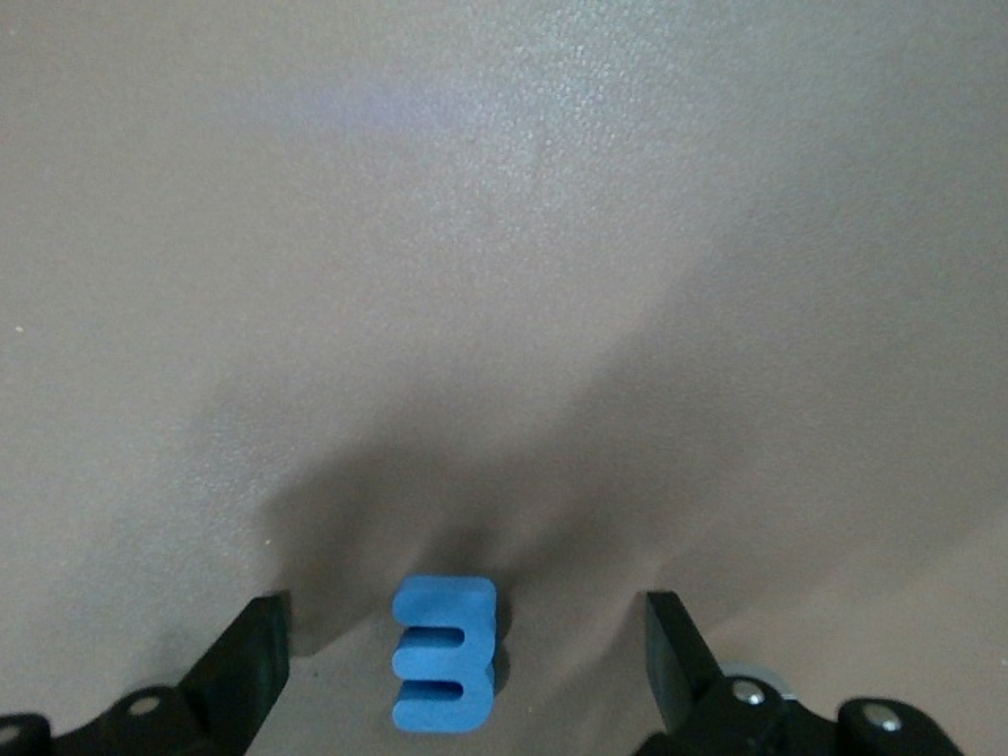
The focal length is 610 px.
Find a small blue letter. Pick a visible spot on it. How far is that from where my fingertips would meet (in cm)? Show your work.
Where the fingertips would meet: at (467, 602), depth ≈ 16.4 cm
Small blue letter: at (448, 654), depth ≈ 13.9 cm
Forward = object depth - fingertip depth = 13.9 - 16.4 = -2.5 cm
Right of the fingertips ≈ -0.3 cm
Down from the fingertips ≈ 0.3 cm
Distance = sqrt(forward^2 + right^2 + down^2) = sqrt((-2.5)^2 + (-0.3)^2 + 0.3^2) = 2.5 cm
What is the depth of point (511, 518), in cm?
14.5
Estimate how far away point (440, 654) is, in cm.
13.9
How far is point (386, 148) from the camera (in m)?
0.133
